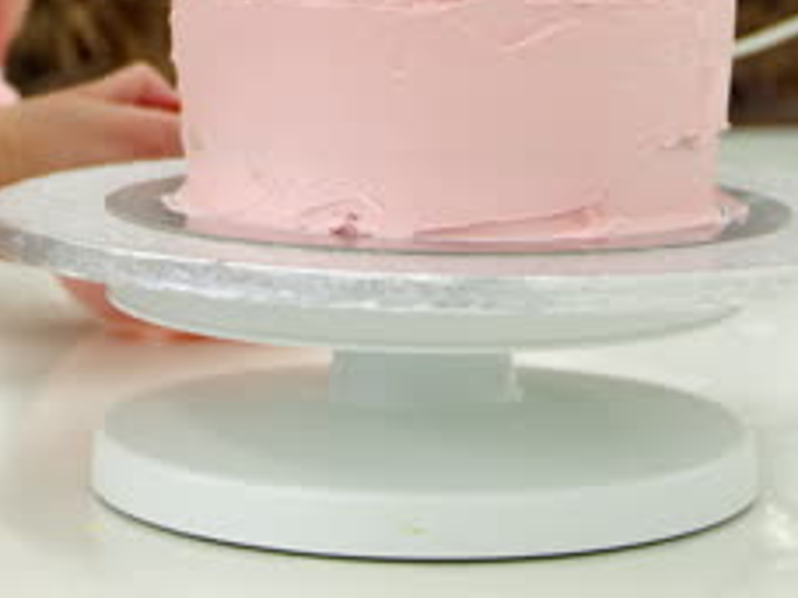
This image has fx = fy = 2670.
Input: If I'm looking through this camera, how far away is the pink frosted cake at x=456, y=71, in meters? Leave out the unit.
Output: 0.967
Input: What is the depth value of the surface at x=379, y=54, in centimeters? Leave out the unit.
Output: 97.2
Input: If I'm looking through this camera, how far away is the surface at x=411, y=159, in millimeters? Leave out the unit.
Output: 975
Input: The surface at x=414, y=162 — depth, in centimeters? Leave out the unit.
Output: 97.5
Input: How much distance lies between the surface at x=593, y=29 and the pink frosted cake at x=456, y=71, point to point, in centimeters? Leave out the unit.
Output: 5.3
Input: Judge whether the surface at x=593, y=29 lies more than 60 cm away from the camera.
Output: yes
